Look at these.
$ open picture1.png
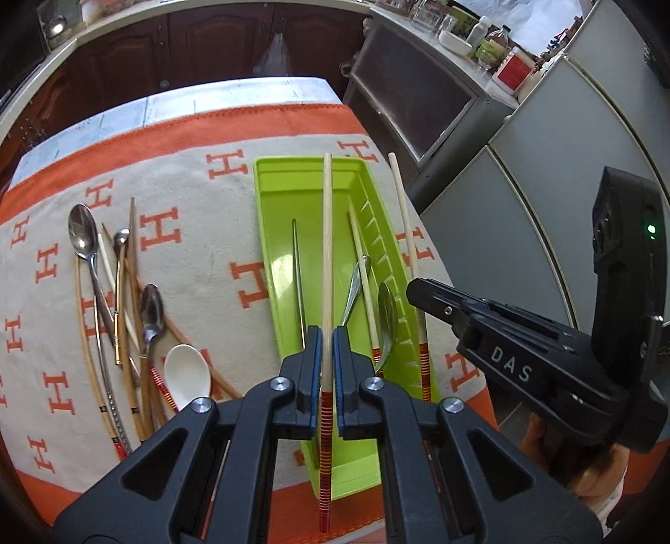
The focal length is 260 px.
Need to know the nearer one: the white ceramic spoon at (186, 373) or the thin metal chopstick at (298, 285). the white ceramic spoon
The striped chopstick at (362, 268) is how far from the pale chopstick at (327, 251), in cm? ~11.3 cm
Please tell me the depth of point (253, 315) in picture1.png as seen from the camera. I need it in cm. Point (253, 315) in picture1.png sits about 21.7 cm away.
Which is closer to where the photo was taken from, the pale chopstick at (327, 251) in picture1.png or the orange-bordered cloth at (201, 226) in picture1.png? That would be the pale chopstick.
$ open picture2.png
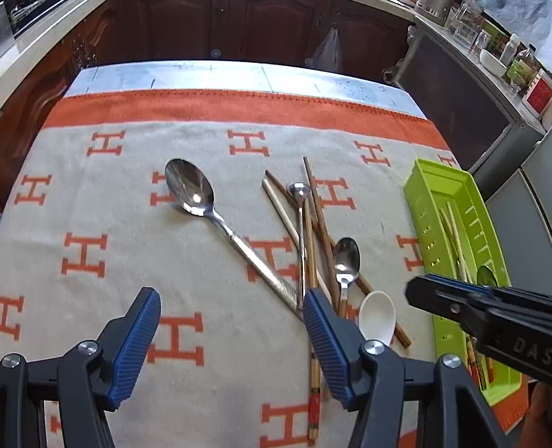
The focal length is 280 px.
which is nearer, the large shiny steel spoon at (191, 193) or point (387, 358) Point (387, 358) is closest.
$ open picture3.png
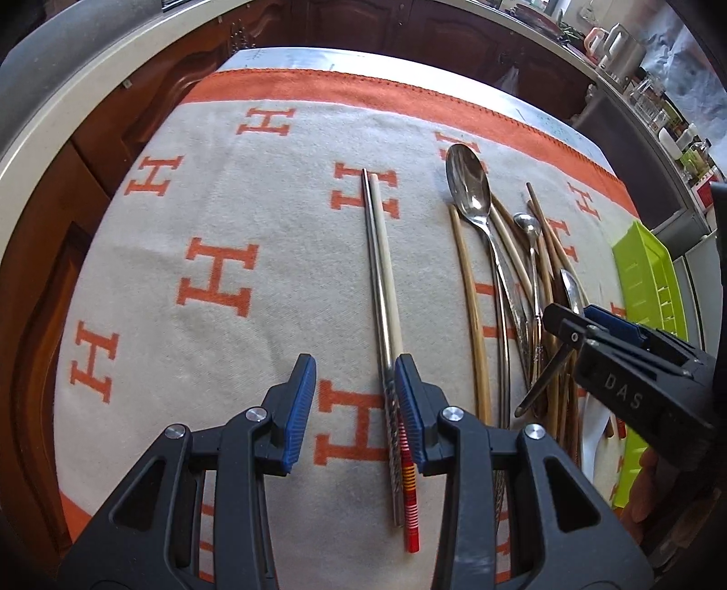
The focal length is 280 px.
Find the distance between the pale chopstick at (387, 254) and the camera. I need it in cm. The pale chopstick at (387, 254) sits about 16.7 cm away.
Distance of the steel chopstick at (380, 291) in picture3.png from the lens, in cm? Around 15.7 cm.
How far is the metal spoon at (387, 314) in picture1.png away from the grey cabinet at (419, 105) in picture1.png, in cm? 70.3 cm or so.
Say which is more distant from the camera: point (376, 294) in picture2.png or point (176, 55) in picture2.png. It would be point (176, 55) in picture2.png.
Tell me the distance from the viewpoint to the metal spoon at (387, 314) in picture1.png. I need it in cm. Its depth is about 22.0 cm.
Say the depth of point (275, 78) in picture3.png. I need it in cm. It's about 23.5 cm away.
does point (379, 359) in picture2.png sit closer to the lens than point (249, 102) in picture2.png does yep
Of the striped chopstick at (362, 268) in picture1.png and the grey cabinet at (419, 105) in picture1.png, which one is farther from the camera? The grey cabinet is the more distant one.
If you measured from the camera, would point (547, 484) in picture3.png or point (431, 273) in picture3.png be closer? Point (547, 484) in picture3.png is nearer the lens.
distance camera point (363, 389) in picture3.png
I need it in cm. 13.6 cm, roughly.
